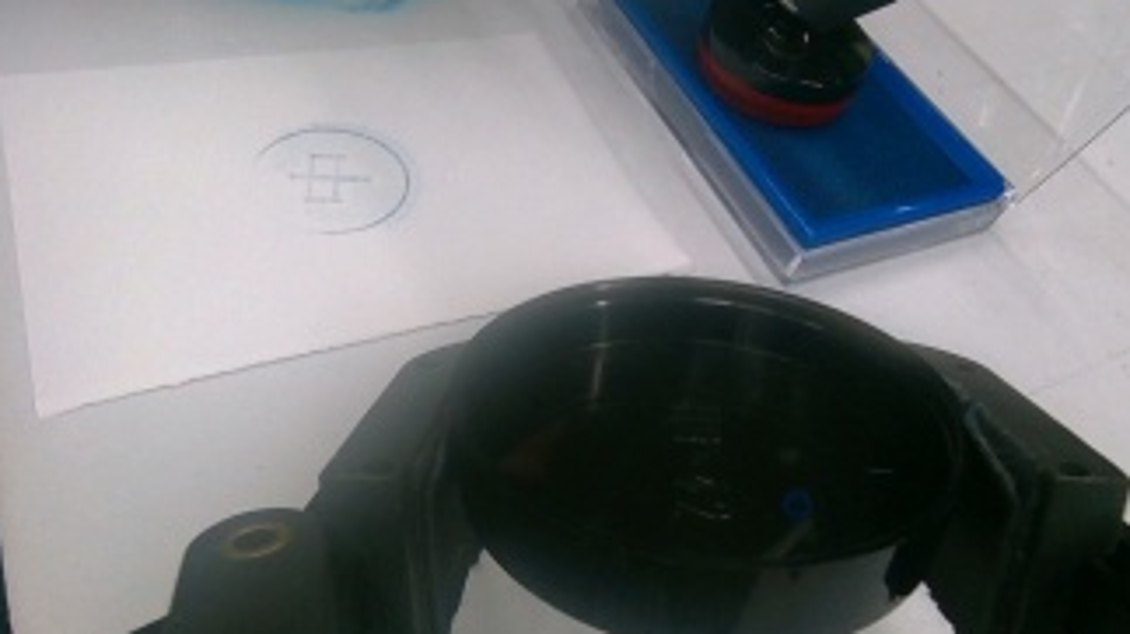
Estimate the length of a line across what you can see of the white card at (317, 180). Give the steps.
True span ≈ 14.6 cm
Edges: (19, 248), (585, 119)
Apparent span = √((585 − 19)² + (248 − 119)²) = 581 px
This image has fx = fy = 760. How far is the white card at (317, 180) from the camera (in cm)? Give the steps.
Depth = focal length × true span ÷ apparent span = 760 × 14.6 ÷ 581 = 19.1 cm
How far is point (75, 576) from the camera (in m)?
0.132
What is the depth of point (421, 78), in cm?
22.6
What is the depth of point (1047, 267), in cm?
24.4
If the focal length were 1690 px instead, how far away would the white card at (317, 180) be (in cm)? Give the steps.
Depth = focal length × true span ÷ apparent span = 1690 × 14.6 ÷ 581 = 42.5 cm
